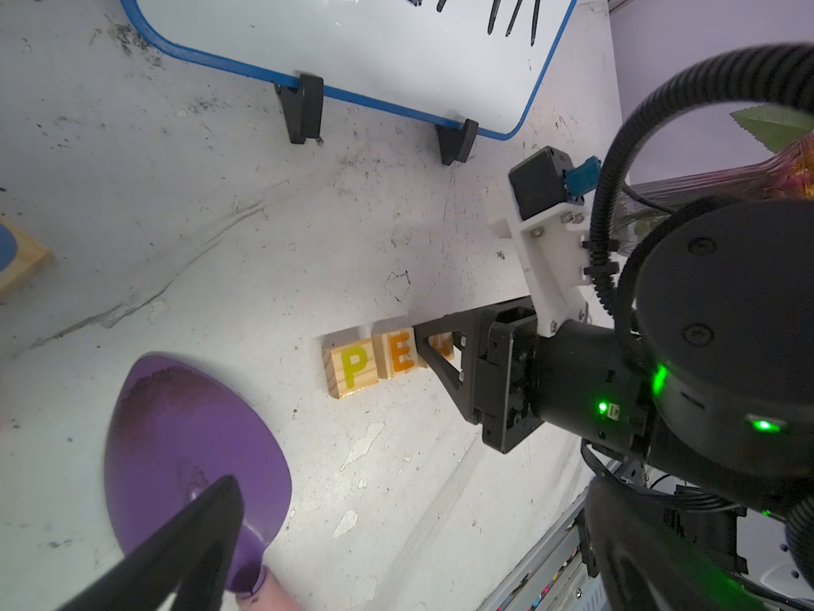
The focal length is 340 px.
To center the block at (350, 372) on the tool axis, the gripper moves 4.4 centimetres left and 4.8 centimetres down.
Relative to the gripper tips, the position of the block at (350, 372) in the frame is higher.
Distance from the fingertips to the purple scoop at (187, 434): 12.4 centimetres.
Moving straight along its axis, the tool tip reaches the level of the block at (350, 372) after 11.3 centimetres.
